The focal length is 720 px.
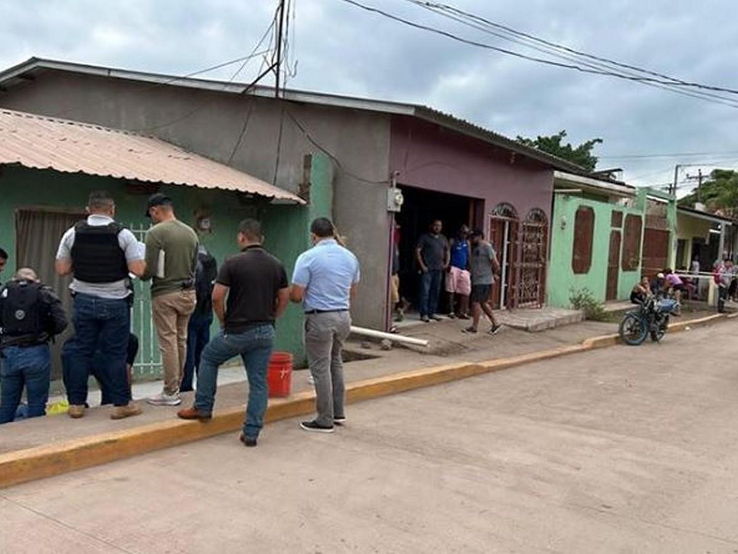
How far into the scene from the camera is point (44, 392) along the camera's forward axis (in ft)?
19.5

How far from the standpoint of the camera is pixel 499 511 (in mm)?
4418

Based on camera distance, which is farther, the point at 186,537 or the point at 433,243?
the point at 433,243

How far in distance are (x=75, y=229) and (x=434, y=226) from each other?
7.53m

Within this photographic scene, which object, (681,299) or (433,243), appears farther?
(681,299)

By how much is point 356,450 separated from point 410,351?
14.8ft

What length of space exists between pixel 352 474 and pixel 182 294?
6.91ft

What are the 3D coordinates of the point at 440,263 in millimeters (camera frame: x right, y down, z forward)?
(1214, -234, 12133)

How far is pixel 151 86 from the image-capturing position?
1224cm

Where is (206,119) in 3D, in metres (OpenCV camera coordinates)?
(-2.61, -2.53, 11.52)

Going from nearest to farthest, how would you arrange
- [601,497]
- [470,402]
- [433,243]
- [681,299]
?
[601,497], [470,402], [433,243], [681,299]

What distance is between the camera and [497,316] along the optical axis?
13375 mm

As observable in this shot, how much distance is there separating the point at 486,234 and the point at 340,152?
4.01 metres

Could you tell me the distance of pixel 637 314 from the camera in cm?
1319

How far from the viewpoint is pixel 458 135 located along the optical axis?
11.9 metres

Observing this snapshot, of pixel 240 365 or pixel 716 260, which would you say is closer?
pixel 240 365

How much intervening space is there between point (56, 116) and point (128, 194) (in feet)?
20.7

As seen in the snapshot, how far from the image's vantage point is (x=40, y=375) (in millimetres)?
5824

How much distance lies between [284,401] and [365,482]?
201 cm

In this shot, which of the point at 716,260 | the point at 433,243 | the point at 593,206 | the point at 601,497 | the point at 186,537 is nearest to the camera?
the point at 186,537

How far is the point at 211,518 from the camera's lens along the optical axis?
4109 millimetres

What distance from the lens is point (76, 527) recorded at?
394 centimetres

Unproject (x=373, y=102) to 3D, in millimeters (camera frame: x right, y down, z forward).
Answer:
(64, -2415, 9922)
